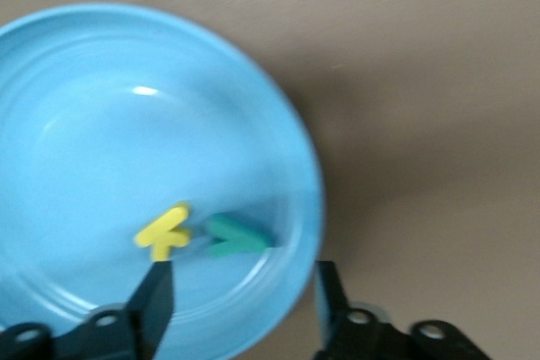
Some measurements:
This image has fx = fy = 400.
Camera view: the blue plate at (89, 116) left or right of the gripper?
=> left
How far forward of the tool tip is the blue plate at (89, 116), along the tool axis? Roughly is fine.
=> Looks like 0.04 m.
